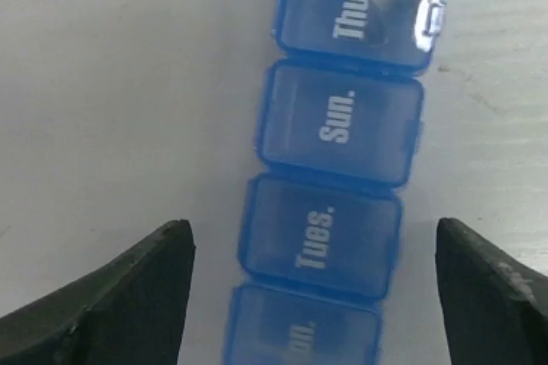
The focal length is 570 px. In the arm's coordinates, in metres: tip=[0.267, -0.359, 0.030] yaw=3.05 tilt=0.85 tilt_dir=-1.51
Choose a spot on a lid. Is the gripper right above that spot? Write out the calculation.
Lid: at (306, 348)
Spot straight below the gripper: (311, 231)
Error right in the image ≈ 0.001 m
Error up in the image ≈ -0.028 m
Image right, in the arm's axes = (cos(yaw), sin(yaw)) = (cos(3.05), sin(3.05)) = (-0.996, 0.091)
Image up, in the arm's axes = (-sin(yaw), cos(yaw)) = (-0.091, -0.996)
Move = error right × image right + error up × image up = 0.001 × (-0.996, 0.091) + (-0.028) × (-0.091, -0.996) = (0.002, 0.028) m
Target = tip + move = (0.267, -0.359) + (0.002, 0.028) = (0.269, -0.331) m
Distance to move = √(0.002² + 0.028²) = 0.028 m
Lined up (within 0.02 m)? 0.028 ≥ 0.02, so no
